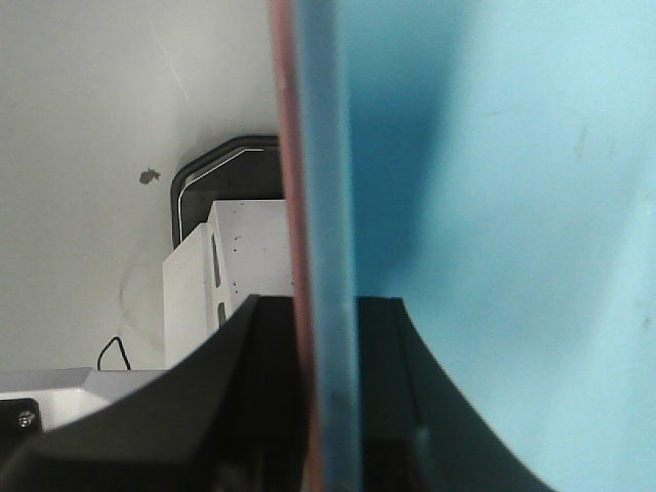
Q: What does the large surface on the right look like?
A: It is a smooth, pale blue surface with a few faint marks.
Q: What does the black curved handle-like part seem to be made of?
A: Probably plastic or metal
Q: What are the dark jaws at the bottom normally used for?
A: They are normally used for gripping and picking up objects.
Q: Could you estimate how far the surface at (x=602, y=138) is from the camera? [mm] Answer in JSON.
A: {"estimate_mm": 180}
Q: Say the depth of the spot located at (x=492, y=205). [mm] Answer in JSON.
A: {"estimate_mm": 176}
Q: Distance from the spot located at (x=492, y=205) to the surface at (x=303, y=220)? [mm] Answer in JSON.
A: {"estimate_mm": 108}
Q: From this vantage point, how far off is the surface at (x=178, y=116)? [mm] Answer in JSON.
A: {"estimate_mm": 943}
